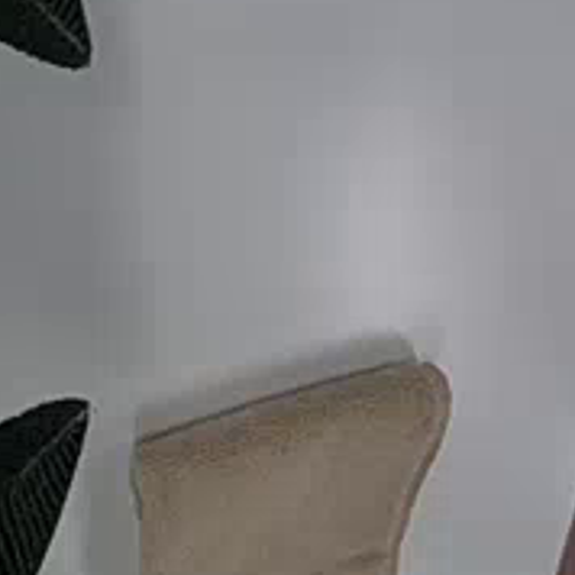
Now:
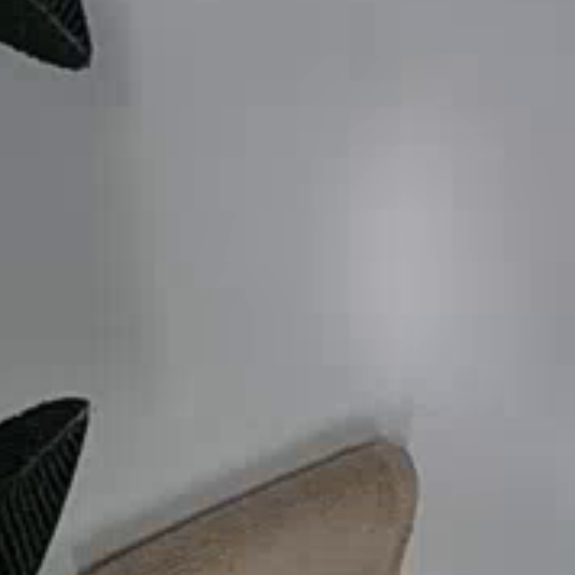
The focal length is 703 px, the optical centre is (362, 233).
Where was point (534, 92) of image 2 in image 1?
[504, 106]
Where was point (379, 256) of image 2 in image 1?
[355, 261]
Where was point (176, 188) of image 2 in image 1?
[162, 200]
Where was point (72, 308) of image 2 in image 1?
[63, 313]
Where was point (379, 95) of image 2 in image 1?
[356, 110]
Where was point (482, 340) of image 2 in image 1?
[453, 339]
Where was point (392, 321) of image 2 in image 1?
[367, 322]
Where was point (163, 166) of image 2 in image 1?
[150, 179]
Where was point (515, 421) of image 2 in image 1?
[484, 415]
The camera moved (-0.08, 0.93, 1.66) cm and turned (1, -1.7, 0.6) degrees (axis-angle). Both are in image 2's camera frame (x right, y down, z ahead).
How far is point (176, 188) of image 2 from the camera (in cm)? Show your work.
Match in image 1: (162, 200)
Lens distortion: small
Corrected for the turn = (162, 200) rotated by (-1, 1.7, -0.6) degrees = (184, 214)
Parallax in y = 214 - 188 = 26 px
Pixels from centre = 214 - 233 = -19 px
Depth = (focal length · move down - pixels from centre · move ahead) / parallax = (703 · 0.93 - (-19) · 1.66) / 26 = (653.79 - (-31.54)) / 26 = 685.33 / 26 = 26.4 cm
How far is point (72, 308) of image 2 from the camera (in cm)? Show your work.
Match in image 1: (63, 313)
Lens distortion: small
Corrected for the turn = (63, 313) rotated by (-1, 1.7, -0.6) degrees = (88, 327)
Parallax in y = 327 - 308 = 19 px
Pixels from centre = 327 - 233 = 94 px
Depth = (focal length · move down - pixels from centre · move ahead) / parallax = (703 · 0.93 - 94 · 1.66) / 19 = (653.79 - 156.04) / 19 = 497.75 / 19 = 26.2 cm
